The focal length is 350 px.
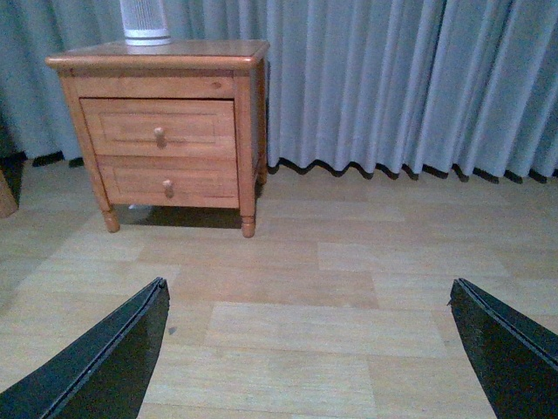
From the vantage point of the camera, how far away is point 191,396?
2.040 ft

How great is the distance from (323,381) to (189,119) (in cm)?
63.7

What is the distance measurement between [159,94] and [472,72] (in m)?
0.851

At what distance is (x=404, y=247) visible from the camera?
1012 mm

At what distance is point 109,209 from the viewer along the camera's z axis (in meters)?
0.965

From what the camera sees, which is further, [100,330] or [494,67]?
[494,67]

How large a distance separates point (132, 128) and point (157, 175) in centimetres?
12.8

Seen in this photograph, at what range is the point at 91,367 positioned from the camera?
67 mm

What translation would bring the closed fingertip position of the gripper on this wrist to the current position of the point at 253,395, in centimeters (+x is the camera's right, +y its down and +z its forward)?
(-5.5, 30.7, 52.3)

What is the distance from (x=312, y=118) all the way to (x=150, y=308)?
1.080 meters

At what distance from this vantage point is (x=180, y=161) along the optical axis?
0.867 metres

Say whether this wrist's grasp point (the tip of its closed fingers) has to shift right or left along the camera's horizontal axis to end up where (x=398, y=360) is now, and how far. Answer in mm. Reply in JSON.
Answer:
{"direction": "right", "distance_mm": 229}

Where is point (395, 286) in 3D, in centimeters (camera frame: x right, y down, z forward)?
(29.5, 18.6, 88.1)

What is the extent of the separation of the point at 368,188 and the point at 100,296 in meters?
0.938

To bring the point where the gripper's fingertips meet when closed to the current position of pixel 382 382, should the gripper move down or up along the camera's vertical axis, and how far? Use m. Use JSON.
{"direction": "down", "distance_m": 0.295}

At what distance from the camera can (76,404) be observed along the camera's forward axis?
0.207 ft

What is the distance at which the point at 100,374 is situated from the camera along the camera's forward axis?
0.069 meters

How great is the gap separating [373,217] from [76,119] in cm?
88.4

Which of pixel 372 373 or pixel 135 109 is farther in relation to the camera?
pixel 135 109

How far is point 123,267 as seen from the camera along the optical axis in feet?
3.082

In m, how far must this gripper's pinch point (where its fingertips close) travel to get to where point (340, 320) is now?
0.728

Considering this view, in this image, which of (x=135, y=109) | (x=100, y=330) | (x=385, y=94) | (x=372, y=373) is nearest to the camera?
(x=100, y=330)

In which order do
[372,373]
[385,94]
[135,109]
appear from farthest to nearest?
[385,94]
[135,109]
[372,373]

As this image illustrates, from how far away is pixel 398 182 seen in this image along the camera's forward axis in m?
1.323

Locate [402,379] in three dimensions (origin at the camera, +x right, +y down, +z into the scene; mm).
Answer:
(234, 315, 655)

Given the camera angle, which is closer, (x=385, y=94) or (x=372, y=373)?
(x=372, y=373)

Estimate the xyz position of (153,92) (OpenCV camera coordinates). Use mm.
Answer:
(-290, -280, 798)
